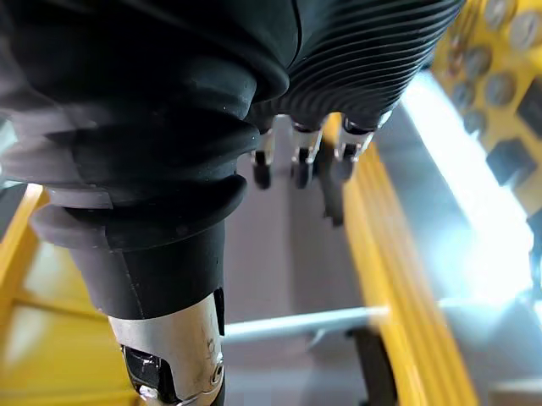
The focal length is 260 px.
What's the distance from my viewpoint to the spot at pixel (302, 44)?
Answer: 6.9 centimetres
I want the depth gap: how far behind the spot at pixel (268, 97) is the spot at pixel (304, 133)?
Answer: 7.6 centimetres
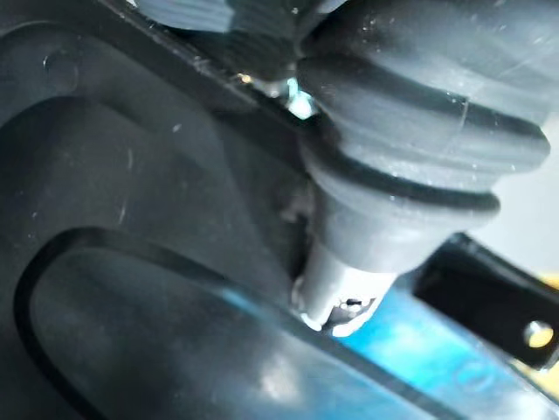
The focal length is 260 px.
What's the distance from my viewpoint to the spot at pixel (34, 33)?
Answer: 8.1 centimetres
I want the depth gap: how far behind the spot at pixel (434, 19) is the spot at pixel (13, 131)?
Answer: 4.5 centimetres
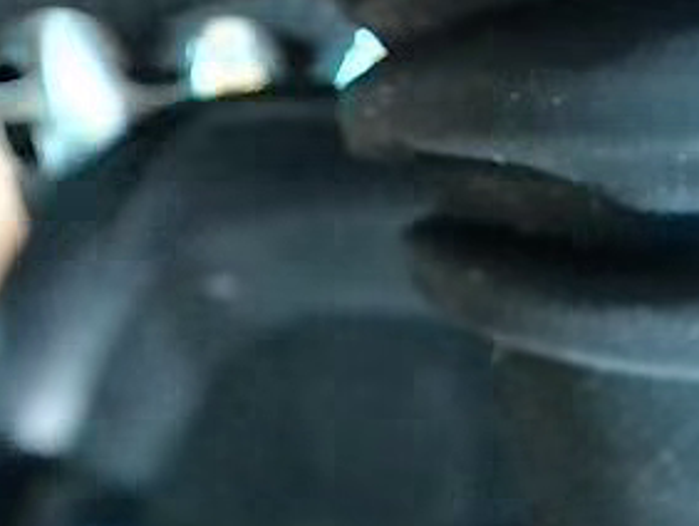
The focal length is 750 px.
What's the distance from my viewpoint to the spot at pixel (477, 313)?
Answer: 6.8 centimetres
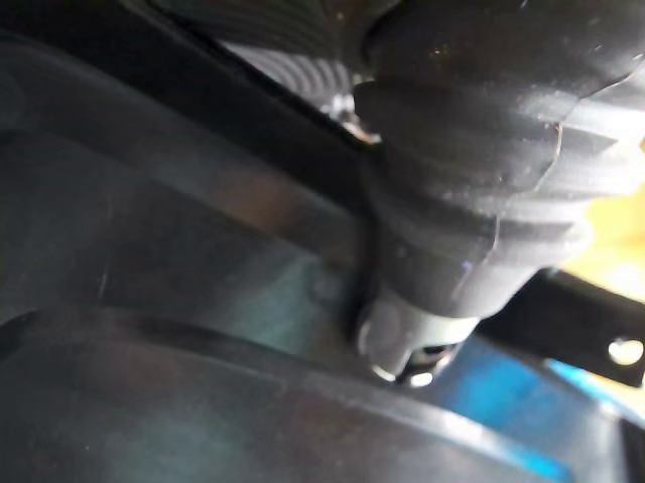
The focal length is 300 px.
What's the distance from my viewpoint to the spot at pixel (547, 228)?
Answer: 6.3 centimetres
